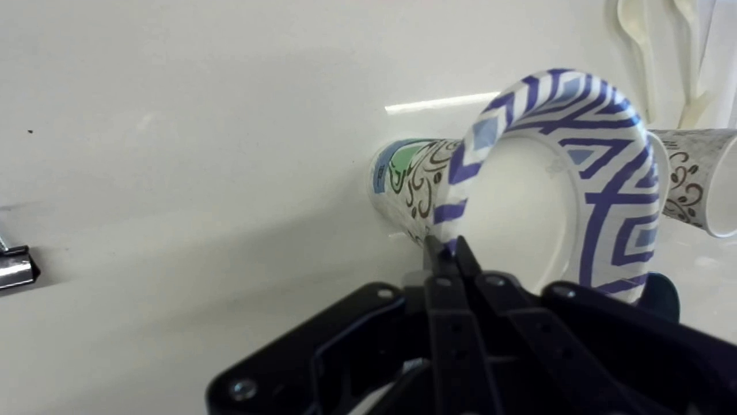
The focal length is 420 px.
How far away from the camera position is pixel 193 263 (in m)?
0.27

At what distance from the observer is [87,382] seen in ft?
0.87

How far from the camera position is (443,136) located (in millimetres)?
327

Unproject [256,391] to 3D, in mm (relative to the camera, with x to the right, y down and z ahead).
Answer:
(-23, 36, 85)

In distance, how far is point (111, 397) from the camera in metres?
0.27

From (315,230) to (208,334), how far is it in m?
0.10

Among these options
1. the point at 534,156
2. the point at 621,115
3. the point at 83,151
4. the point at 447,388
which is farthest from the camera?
the point at 83,151

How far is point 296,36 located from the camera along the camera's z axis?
0.26 m

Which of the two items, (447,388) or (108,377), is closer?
(447,388)

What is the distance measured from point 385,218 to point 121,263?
0.18 metres

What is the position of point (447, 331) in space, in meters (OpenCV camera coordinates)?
(0.017, 0.028, 0.097)

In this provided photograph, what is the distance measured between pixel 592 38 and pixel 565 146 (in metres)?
0.23

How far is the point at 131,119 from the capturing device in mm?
236

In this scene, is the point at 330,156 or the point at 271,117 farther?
the point at 330,156

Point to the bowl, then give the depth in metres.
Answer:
[524, 199], 0.210 metres

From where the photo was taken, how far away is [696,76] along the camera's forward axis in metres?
0.44

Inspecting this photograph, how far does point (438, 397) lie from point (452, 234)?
0.08m

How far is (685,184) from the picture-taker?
0.32 meters
